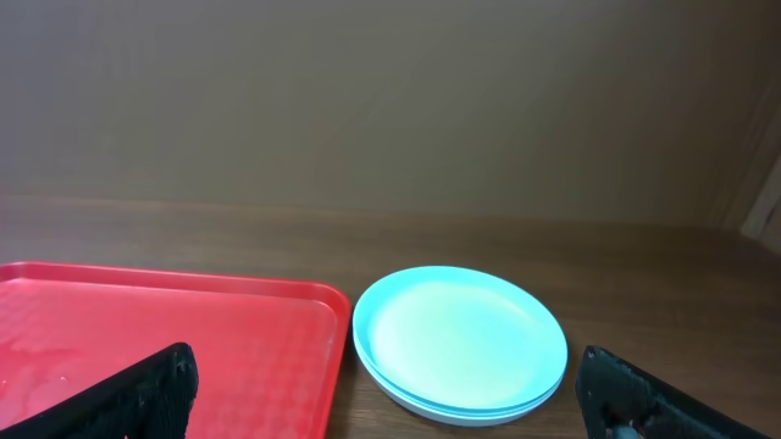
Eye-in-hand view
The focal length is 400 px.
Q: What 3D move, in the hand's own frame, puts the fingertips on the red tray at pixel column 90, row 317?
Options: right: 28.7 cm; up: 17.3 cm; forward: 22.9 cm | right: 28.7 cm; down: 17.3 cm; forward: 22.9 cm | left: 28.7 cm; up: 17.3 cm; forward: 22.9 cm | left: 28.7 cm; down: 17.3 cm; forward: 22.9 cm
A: left: 28.7 cm; down: 17.3 cm; forward: 22.9 cm
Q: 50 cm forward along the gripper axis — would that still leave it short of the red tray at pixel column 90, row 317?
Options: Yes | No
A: No
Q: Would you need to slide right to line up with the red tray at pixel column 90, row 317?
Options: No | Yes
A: No
